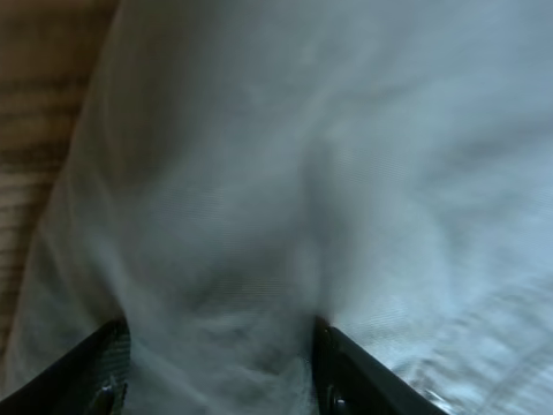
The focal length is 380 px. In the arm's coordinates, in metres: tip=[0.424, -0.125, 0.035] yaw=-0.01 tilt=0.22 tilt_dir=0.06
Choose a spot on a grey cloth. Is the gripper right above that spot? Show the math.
Grey cloth: at (330, 167)
Going straight down, the gripper lands at: (203, 278)
Error right in the picture ≈ 0.039 m
Error up in the picture ≈ 0.035 m
Picture right, in the arm's axes = (cos(yaw), sin(yaw)) = (cos(-0.01), sin(-0.01)) = (1.000, -0.010)
Picture up, in the arm's axes = (-sin(yaw), cos(yaw)) = (0.010, 1.000)
Move = error right × picture right + error up × picture up = 0.039 × (1.000, -0.010) + 0.035 × (0.010, 1.000) = (0.039, 0.035) m
Target = tip + move = (0.424, -0.125) + (0.039, 0.035) = (0.463, -0.090) m
Distance to move = √(0.039² + 0.035²) = 0.052 m
Lined up (within 0.02 m)? 0.052 ≥ 0.02, so no
